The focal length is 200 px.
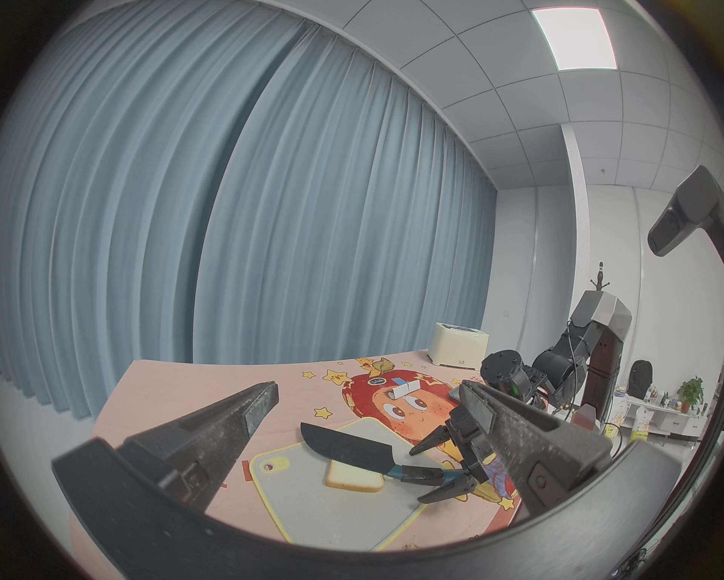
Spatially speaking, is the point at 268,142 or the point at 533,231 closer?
the point at 268,142

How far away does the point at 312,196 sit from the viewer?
3.248 ft

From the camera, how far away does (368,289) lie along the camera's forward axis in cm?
129.1

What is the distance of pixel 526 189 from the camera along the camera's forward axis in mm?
2087

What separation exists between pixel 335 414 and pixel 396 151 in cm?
159.4

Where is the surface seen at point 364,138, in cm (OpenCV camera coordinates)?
(2.5, -100.0, 111.2)

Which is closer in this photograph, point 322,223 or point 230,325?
point 230,325

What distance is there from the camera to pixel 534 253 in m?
2.045

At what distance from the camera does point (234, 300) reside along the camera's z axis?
0.823m

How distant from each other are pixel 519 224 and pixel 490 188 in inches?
25.39

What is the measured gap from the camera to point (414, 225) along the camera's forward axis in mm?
1448

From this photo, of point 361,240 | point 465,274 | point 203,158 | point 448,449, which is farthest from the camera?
point 465,274

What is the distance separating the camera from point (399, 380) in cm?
56.1

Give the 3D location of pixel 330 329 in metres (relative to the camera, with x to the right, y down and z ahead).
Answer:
(-0.180, 0.241, 1.158)

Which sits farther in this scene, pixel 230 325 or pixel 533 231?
pixel 533 231

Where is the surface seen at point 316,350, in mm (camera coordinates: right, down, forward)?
(-260, 363, 1120)

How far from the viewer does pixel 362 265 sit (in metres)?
1.243

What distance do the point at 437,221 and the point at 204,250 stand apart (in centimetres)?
166.5

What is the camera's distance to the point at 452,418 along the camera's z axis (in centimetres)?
23.0

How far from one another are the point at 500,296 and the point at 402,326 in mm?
1828

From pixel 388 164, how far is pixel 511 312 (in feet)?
7.889

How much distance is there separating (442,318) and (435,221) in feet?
3.017

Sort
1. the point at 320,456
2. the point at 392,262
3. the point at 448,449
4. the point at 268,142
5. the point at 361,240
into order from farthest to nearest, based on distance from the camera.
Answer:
the point at 392,262
the point at 361,240
the point at 268,142
the point at 448,449
the point at 320,456
